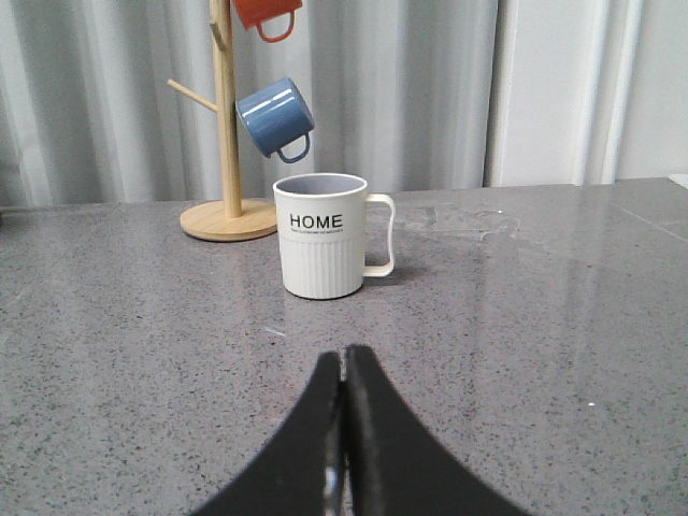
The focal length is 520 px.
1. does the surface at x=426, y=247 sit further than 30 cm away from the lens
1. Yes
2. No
1
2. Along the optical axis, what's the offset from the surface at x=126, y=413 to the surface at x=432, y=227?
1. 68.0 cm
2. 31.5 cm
2
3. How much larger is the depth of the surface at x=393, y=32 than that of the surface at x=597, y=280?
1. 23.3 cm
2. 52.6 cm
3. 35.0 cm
1
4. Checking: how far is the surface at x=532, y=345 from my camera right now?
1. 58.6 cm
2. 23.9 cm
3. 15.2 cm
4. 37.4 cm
4
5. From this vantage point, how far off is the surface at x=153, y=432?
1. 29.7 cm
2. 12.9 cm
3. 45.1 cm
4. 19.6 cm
1
